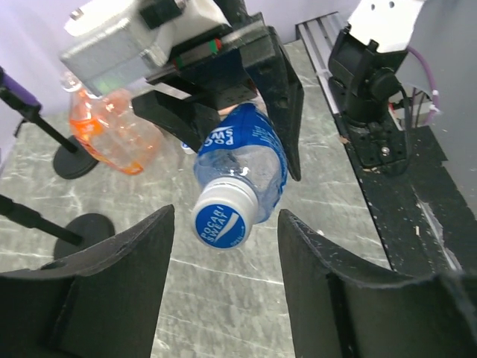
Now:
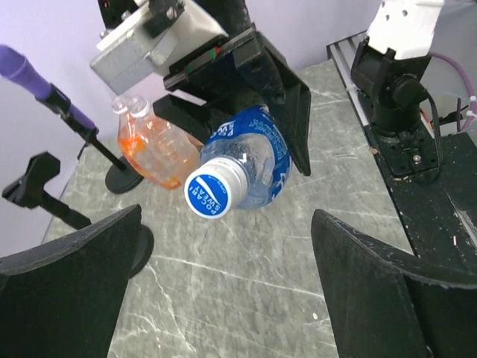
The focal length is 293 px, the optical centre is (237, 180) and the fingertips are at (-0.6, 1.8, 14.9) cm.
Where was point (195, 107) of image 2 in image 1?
[178, 102]
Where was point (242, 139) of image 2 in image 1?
[247, 151]
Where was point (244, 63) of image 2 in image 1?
[254, 64]
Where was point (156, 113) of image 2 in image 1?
[136, 111]
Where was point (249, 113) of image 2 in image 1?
[246, 117]
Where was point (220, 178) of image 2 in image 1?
[238, 209]
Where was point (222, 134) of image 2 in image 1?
[219, 142]
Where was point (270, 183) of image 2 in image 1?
[274, 199]
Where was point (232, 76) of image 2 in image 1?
[231, 73]
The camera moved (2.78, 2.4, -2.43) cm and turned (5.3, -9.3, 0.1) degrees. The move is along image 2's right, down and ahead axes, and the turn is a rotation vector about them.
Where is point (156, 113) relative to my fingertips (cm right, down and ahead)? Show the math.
Match in image 1: (136, 111)
Lens distortion: small
With the camera's turn undone = (136, 111) rotated by (-5.3, 9.3, -0.1) degrees = (188, 141)
Disparity in x = 188 - 156 = 32 px
Pixels from centre = 188 - 237 = -49 px
Depth = (focal length * move right - pixels from centre * move ahead) / disparity = (293 * 2.78 - (-49) * (-2.43)) / 32 = (814.54 - 119.07) / 32 = 695.47 / 32 = 21.7 cm
Right of the camera = (x - centre x) * depth / focal length = (156 - 237) * 21.7 / 293 = -6.0 cm
Down from the camera = (y - centre y) * depth / focal length = (113 - 180) * 21.7 / 293 = -5.0 cm
From the fingertips = (right, down, depth) - fingertips = (-6.0, -5.0, 21.7) - (-0.6, 1.8, 14.9) = (-5.4, -6.8, 6.8) cm
Would the fingertips close on that exact spot? no
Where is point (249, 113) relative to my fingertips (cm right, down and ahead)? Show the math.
Match in image 1: (246, 117)
Lens distortion: small
With the camera's turn undone = (246, 117) rotated by (-5.3, 9.3, -0.1) degrees = (294, 144)
Disparity in x = 294 - 249 = 45 px
Pixels from centre = 294 - 237 = 57 px
Depth = (focal length * move right - pixels from centre * move ahead) / disparity = (293 * 2.78 - 57 * (-2.43)) / 45 = (814.54 - (-138.51)) / 45 = 953.05 / 45 = 21.2 cm
Right of the camera = (x - centre x) * depth / focal length = (249 - 237) * 21.2 / 293 = 0.9 cm
Down from the camera = (y - centre y) * depth / focal length = (113 - 180) * 21.2 / 293 = -4.8 cm
From the fingertips = (right, down, depth) - fingertips = (0.9, -4.8, 21.2) - (-0.6, 1.8, 14.9) = (1.5, -6.6, 6.3) cm
Would the fingertips close on that exact spot? no
